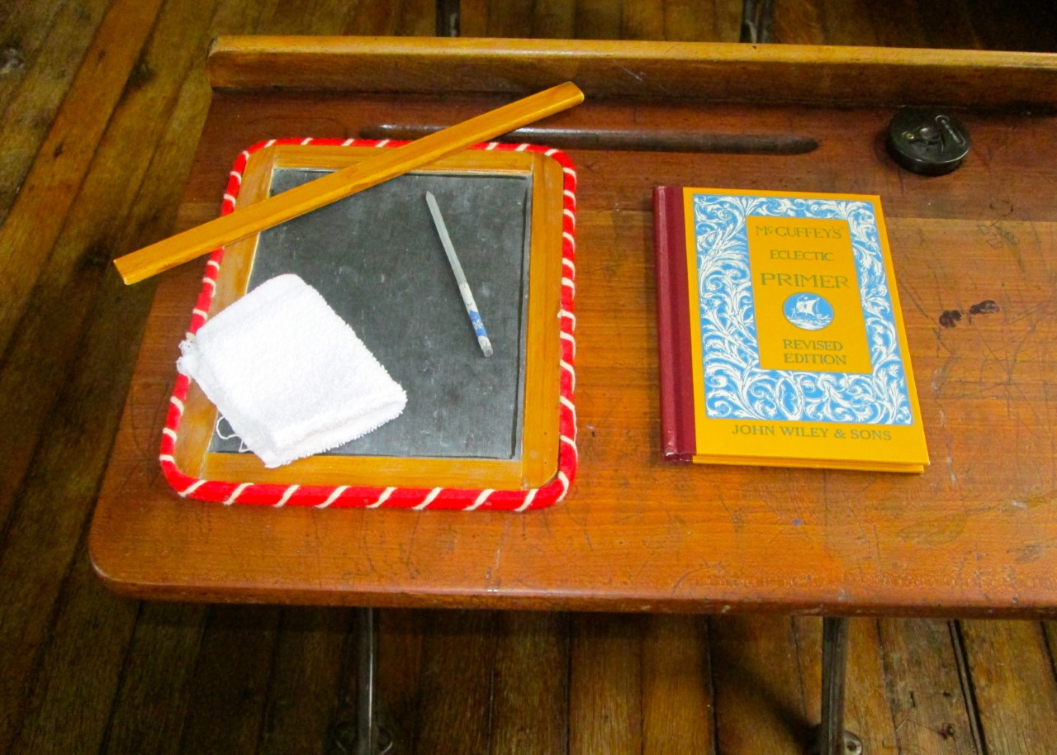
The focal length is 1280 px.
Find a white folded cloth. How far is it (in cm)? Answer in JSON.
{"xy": [289, 372], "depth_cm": 65.1}
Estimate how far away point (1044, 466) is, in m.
0.646
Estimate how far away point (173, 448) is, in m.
0.630
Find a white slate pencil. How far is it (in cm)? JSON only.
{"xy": [460, 276], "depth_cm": 68.3}
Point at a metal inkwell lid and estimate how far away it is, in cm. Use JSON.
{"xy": [927, 140], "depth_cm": 75.1}
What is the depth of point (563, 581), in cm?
61.0
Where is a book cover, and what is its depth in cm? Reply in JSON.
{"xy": [781, 332], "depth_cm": 67.0}
